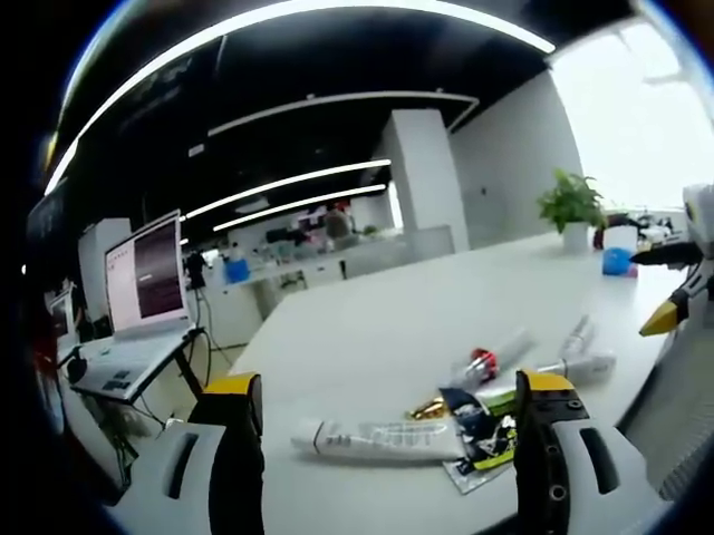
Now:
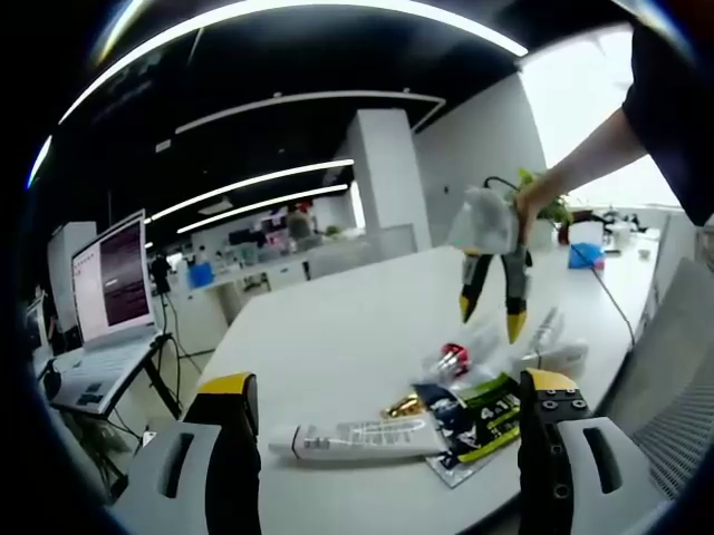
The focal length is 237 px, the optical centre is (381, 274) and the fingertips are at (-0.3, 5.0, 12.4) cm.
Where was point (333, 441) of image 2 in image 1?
[354, 439]
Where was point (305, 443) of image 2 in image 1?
[327, 439]
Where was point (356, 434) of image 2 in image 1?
[377, 433]
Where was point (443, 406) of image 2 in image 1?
[467, 411]
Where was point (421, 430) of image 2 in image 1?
[441, 434]
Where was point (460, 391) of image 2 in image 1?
[485, 398]
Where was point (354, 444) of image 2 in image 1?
[374, 443]
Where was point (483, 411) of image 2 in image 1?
[505, 420]
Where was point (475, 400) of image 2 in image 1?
[499, 408]
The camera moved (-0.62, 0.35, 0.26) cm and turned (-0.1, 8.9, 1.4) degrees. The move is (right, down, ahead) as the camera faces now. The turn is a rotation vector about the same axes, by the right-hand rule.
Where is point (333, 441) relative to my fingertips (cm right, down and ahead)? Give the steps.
Match in image 1: (354, 439)
Lens distortion: too large to triangulate
Estimated depth ≈ 19.2 cm
Right of the camera ≈ -4.9 cm
Down from the camera ≈ 16.9 cm
From the fingertips = (right, down, depth) - fingertips = (-4.9, 16.9, 19.2) - (-0.3, 5.0, 12.4) = (-4.6, 11.9, 6.8) cm
Between the fingers? no
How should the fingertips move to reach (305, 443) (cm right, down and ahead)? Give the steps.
Match in image 1: (327, 439)
Lens distortion: too large to triangulate
Estimated depth ≈ 19.0 cm
Right of the camera ≈ -7.9 cm
Down from the camera ≈ 17.4 cm
From the fingertips = (right, down, depth) - fingertips = (-7.9, 17.4, 19.0) - (-0.3, 5.0, 12.4) = (-7.6, 12.4, 6.6) cm
Between the fingers? no
